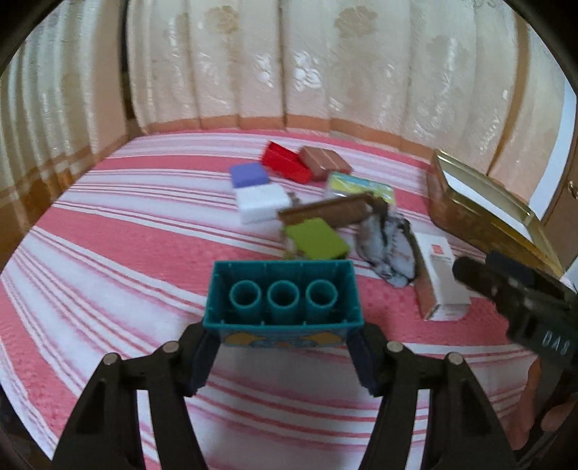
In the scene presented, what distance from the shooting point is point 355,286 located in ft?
0.293

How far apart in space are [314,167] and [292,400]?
22.3cm

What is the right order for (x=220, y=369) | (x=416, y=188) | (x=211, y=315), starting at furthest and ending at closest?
(x=416, y=188), (x=220, y=369), (x=211, y=315)

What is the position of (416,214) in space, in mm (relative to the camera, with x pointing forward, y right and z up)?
(240, 169, 41)

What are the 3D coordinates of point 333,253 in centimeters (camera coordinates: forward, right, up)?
(14.0, 3.3, -0.4)

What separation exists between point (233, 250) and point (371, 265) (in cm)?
11.7

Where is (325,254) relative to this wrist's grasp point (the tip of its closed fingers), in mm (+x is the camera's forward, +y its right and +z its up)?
(8, 28, 30)

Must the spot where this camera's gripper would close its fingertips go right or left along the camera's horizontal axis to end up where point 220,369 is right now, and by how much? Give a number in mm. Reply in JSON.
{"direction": "left", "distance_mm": 37}

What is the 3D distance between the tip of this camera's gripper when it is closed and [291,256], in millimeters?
38

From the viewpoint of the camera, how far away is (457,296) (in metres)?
0.123

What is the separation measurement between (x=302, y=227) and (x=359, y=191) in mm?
96

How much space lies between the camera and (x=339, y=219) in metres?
0.194

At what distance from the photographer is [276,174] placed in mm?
275

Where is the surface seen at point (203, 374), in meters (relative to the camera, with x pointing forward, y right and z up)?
(0.074, -0.031, -0.051)

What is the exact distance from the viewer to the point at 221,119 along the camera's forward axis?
420 millimetres

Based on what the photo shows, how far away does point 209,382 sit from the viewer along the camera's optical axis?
0.107 metres

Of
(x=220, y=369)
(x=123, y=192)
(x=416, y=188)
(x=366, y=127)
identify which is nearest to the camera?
(x=220, y=369)

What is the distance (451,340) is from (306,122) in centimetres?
43.0

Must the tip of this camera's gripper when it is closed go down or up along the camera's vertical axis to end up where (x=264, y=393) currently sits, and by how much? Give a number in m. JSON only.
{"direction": "down", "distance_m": 0.049}

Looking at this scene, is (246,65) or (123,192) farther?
(246,65)

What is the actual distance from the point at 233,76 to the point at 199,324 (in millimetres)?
459

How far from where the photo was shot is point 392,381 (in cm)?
5.7

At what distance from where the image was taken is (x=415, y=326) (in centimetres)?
13.6

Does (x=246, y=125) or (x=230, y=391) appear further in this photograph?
(x=246, y=125)

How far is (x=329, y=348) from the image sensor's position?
0.416 feet

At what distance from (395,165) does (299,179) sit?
213 millimetres

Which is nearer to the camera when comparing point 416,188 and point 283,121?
point 416,188
